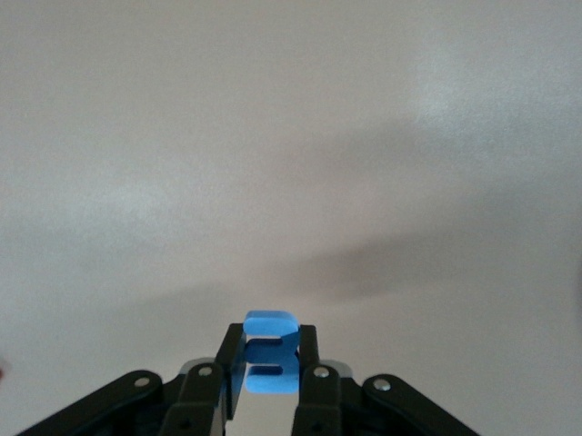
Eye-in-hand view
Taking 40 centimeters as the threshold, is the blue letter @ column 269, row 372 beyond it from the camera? No
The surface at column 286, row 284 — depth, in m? Approximately 0.257 meters
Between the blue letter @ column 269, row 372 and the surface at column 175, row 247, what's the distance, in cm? Approximately 13.9 centimeters
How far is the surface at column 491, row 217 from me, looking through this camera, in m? Approximately 0.249 meters
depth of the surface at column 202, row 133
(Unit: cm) Approximately 24.3 centimeters
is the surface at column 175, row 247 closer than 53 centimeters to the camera Yes
